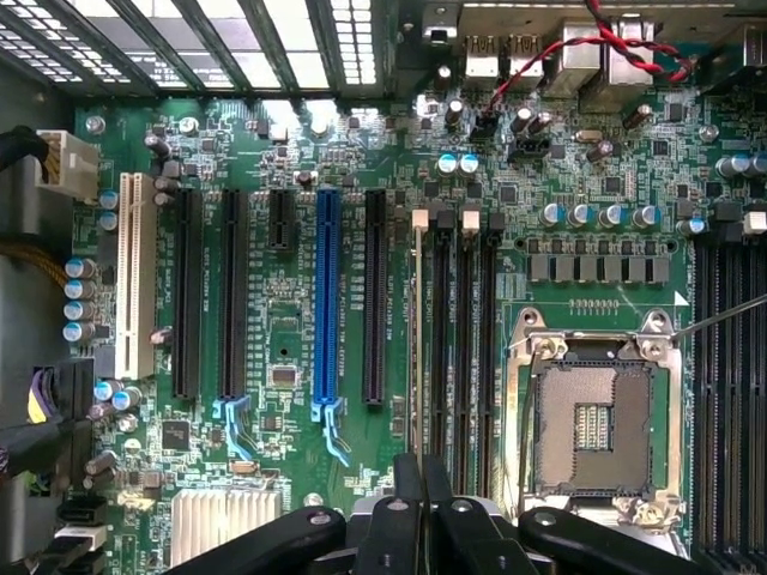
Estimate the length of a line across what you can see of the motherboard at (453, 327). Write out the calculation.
True size: about 26.9 cm
Endpoints: (67, 338), (689, 321)
Apparent size = sqrt((689 - 67)^2 + (338 - 321)^2) = 622 px
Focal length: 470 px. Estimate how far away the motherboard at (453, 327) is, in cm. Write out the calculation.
Distance from the camera = focal length * true size / apparent size = 470 * 26.9 / 622 = 20.3 cm
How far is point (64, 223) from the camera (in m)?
0.207
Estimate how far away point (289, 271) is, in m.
0.208
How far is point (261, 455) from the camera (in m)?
0.207
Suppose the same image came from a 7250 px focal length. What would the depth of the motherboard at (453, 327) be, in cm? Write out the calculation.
Distance from the camera = focal length * true size / apparent size = 7250 * 26.9 / 622 = 313.5 cm
